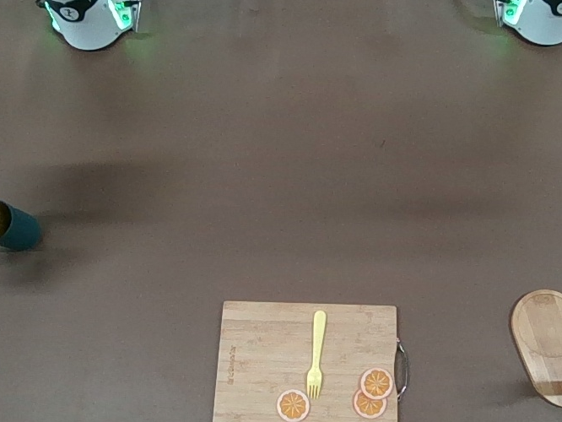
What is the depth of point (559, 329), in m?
1.037
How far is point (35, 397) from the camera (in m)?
1.022
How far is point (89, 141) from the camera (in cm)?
121.4
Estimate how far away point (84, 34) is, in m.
1.250
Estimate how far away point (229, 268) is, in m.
1.103
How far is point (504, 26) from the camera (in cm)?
129.0
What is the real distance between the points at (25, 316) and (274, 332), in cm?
48.5
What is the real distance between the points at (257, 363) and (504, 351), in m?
0.457
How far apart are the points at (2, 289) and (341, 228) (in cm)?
67.8
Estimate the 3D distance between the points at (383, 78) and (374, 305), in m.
0.520
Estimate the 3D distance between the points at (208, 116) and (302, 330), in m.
0.516
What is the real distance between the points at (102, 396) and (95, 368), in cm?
5.3
